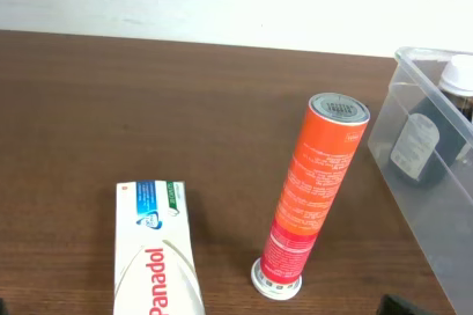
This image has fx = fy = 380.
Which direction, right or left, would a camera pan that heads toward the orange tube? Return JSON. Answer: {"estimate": "right"}
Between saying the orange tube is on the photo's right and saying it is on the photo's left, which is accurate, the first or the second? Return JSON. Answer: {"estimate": "the first"}
